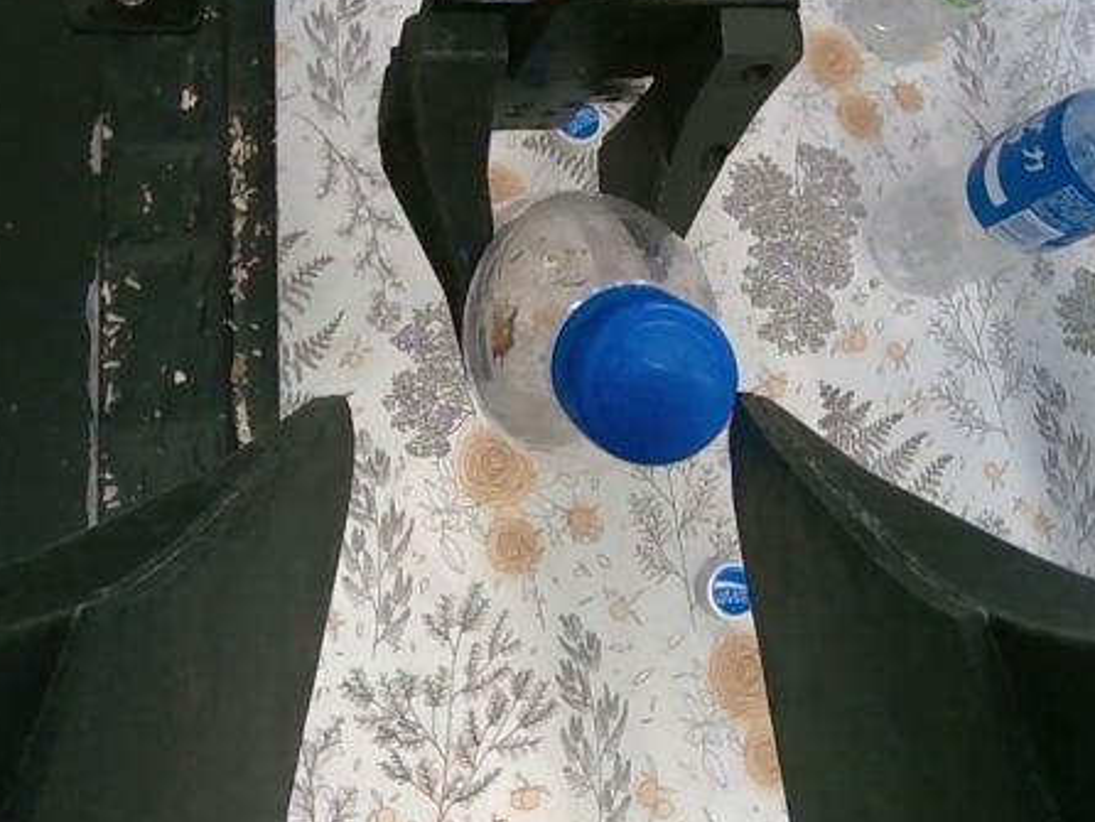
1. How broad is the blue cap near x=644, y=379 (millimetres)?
approx. 32 millimetres
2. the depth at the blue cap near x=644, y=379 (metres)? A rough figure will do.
approx. 0.16 metres
